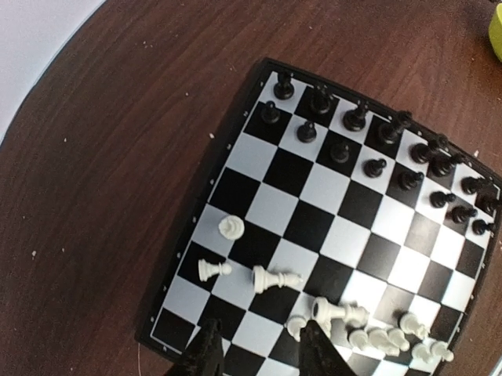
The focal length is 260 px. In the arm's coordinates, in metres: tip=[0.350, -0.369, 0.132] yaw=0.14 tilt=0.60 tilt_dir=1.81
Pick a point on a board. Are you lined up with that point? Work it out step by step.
Board: at (369, 243)
Going straight down, the gripper lands at: (269, 290)
Offset right in the image ≈ 0.078 m
Offset up in the image ≈ 0.033 m
Image right, in the arm's axes = (cos(yaw), sin(yaw)) = (cos(0.14), sin(0.14)) = (0.990, 0.140)
Image up, in the arm's axes = (-sin(yaw), cos(yaw)) = (-0.140, 0.990)
Move = offset right × image right + offset up × image up = 0.078 × (0.990, 0.140) + 0.033 × (-0.140, 0.990) = (0.073, 0.044) m
Goal = tip + move = (0.350, -0.369) + (0.073, 0.044) = (0.423, -0.325) m
Distance to move = √(0.073² + 0.044²) = 0.085 m
Lined up (within 0.02 m)? 0.085 ≥ 0.02, so no
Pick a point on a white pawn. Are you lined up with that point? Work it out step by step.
White pawn: at (208, 269)
Going straight down, the gripper lands at: (269, 290)
Offset right in the image ≈ -0.045 m
Offset up in the image ≈ 0.013 m
Image right, in the arm's axes = (cos(yaw), sin(yaw)) = (cos(0.14), sin(0.14)) = (0.990, 0.140)
Image up, in the arm's axes = (-sin(yaw), cos(yaw)) = (-0.140, 0.990)
Move = offset right × image right + offset up × image up = -0.045 × (0.990, 0.140) + 0.013 × (-0.140, 0.990) = (-0.046, 0.007) m
Goal = tip + move = (0.350, -0.369) + (-0.046, 0.007) = (0.304, -0.362) m
Distance to move = √((-0.046)² + 0.007²) = 0.047 m
Lined up (within 0.02 m)? 0.047 ≥ 0.02, so no
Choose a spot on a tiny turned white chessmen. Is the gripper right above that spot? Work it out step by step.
Tiny turned white chessmen: at (230, 227)
Going straight down, the gripper lands at: (269, 290)
Offset right in the image ≈ -0.030 m
Offset up in the image ≈ 0.047 m
Image right, in the arm's axes = (cos(yaw), sin(yaw)) = (cos(0.14), sin(0.14)) = (0.990, 0.140)
Image up, in the arm's axes = (-sin(yaw), cos(yaw)) = (-0.140, 0.990)
Move = offset right × image right + offset up × image up = -0.030 × (0.990, 0.140) + 0.047 × (-0.140, 0.990) = (-0.036, 0.042) m
Goal = tip + move = (0.350, -0.369) + (-0.036, 0.042) = (0.314, -0.327) m
Distance to move = √((-0.036)² + 0.042²) = 0.055 m
Lined up (within 0.02 m)? 0.055 ≥ 0.02, so no
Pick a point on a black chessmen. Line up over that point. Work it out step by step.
Black chessmen: at (354, 117)
Going straight down, the gripper lands at: (269, 290)
Offset right in the image ≈ 0.069 m
Offset up in the image ≈ 0.132 m
Image right, in the arm's axes = (cos(yaw), sin(yaw)) = (cos(0.14), sin(0.14)) = (0.990, 0.140)
Image up, in the arm's axes = (-sin(yaw), cos(yaw)) = (-0.140, 0.990)
Move = offset right × image right + offset up × image up = 0.069 × (0.990, 0.140) + 0.132 × (-0.140, 0.990) = (0.050, 0.140) m
Goal = tip + move = (0.350, -0.369) + (0.050, 0.140) = (0.400, -0.229) m
Distance to move = √(0.050² + 0.140²) = 0.149 m
Lined up before the move (within 0.02 m)? 0.149 ≥ 0.02, so no
